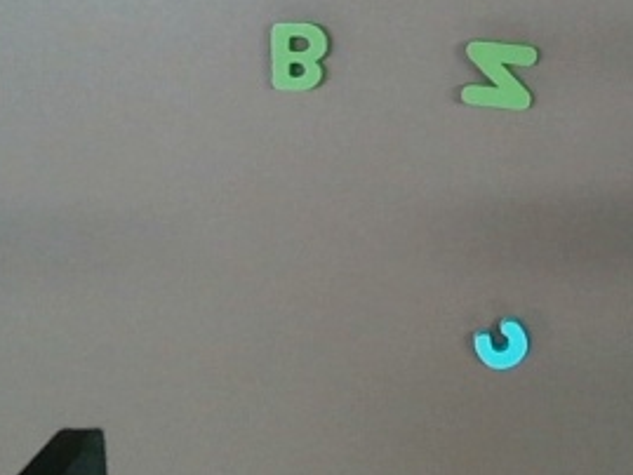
1. What distance separates the surface at 182,445 from the surface at 474,433?
Estimated: 5.8 in.
2. Depth reading at the surface at 182,445?
Looks like 19.1 in.
3. Not the pixel distance, the real one: how far is the surface at 163,431 from the surface at 170,346?
1.8 in or so.
4. What distance is the surface at 163,431 from the camera at?
The depth is 19.1 in.
5. How far back from the lens is the surface at 264,27?
Its depth is about 16.5 in.
6. I'd like the distance from the camera to the surface at 170,346.
Roughly 18.5 in from the viewpoint.
7. is the camera less than 39 in away from the surface at 474,433
Write 1 for yes and 0 for no.
1
8. How far is the surface at 264,27 located from the surface at 292,193?
Approximately 3.1 in.
